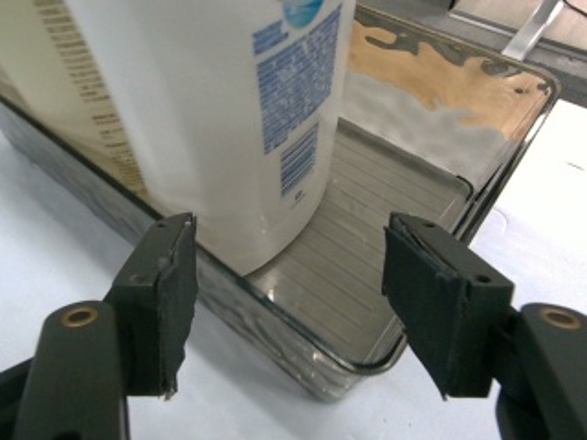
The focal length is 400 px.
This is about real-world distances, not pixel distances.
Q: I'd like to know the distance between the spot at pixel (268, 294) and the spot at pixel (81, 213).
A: ~11.9 centimeters
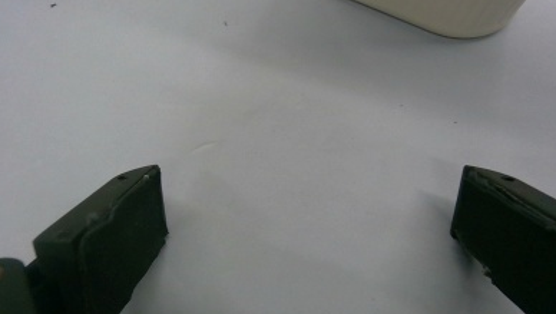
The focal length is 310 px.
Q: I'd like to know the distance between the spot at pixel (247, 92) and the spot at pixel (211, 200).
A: ~4.5 centimeters
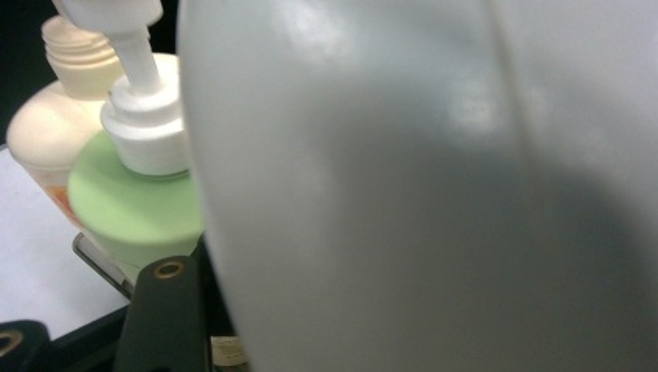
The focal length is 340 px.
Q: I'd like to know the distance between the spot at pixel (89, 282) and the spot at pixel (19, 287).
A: ~5.3 centimeters
